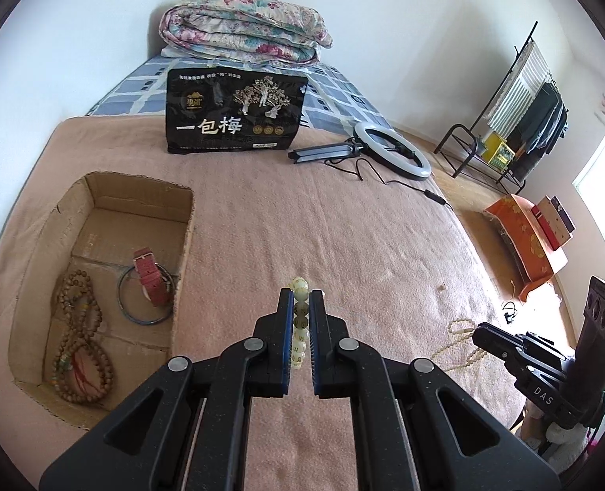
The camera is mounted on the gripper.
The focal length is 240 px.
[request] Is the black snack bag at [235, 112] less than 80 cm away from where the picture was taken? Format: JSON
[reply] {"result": true}
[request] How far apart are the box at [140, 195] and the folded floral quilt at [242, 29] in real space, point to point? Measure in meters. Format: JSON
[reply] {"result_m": 0.915}
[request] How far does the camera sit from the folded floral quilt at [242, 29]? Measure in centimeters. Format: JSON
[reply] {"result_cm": 66.8}
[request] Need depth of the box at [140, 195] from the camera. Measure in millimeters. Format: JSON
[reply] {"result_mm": 243}
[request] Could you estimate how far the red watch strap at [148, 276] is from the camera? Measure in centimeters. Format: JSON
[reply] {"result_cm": 18.0}
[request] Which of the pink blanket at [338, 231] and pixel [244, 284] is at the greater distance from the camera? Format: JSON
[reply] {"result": "pink blanket at [338, 231]"}
